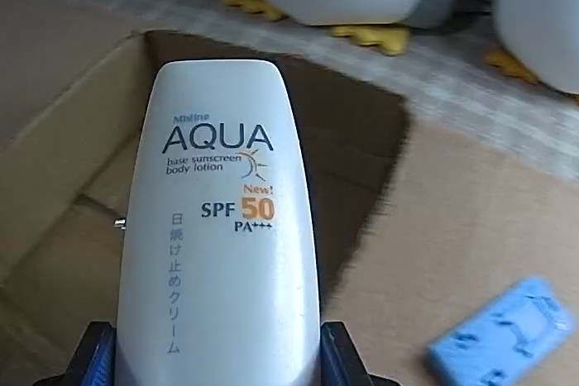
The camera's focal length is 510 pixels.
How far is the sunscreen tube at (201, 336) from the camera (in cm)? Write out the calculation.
Physical size ~ 4.4 cm
Opposite edges: (117, 336), (318, 338)
Size in the image = sqrt((318 - 117)**2 + (338 - 336)**2) = 201 px
Distance = focal length * physical size / size in the image = 510 * 4.4 / 201 = 11.2 cm
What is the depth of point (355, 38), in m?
0.350
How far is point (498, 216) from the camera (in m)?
0.246
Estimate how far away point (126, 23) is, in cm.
40.0
